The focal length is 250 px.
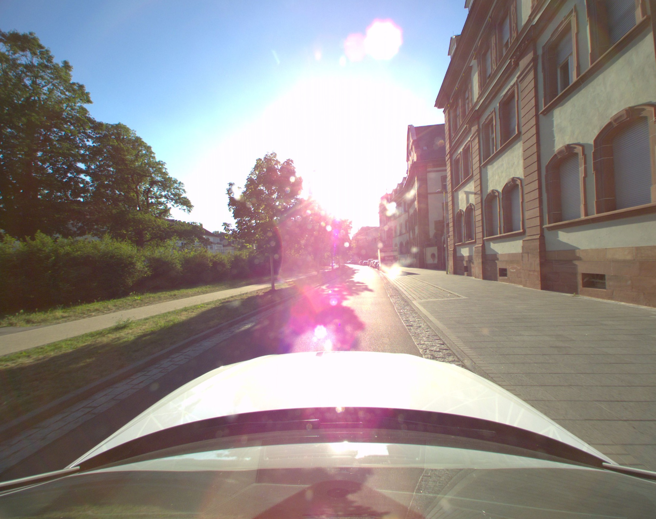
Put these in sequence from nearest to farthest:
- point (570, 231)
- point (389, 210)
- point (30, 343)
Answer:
point (30, 343)
point (570, 231)
point (389, 210)

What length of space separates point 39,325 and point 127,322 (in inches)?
109

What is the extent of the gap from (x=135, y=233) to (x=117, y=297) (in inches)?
1599

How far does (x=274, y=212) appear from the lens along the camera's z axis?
1143cm

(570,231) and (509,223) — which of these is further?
(509,223)

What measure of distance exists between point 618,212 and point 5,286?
1779cm

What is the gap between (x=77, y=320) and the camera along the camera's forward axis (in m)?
7.01

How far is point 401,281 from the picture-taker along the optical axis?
16.5m

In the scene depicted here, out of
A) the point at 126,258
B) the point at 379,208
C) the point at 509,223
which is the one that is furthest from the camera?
the point at 379,208

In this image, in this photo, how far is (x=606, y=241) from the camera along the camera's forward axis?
7.04m

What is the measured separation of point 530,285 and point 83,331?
48.2ft

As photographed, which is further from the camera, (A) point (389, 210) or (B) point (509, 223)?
(A) point (389, 210)

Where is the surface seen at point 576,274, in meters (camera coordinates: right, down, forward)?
(8.01, 0.52, 8.08)

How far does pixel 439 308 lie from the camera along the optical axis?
725 centimetres

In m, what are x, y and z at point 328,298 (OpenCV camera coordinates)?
(-0.19, 1.67, 10.25)

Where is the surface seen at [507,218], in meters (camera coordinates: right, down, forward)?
(8.75, -1.98, 12.30)

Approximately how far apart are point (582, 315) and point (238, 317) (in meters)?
8.40

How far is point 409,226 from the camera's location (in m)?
46.2

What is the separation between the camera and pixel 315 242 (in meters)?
21.7

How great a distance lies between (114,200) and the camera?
3232 cm

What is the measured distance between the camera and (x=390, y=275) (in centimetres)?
2478

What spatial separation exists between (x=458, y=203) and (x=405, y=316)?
52.3ft

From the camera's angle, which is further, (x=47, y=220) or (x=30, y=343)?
(x=47, y=220)
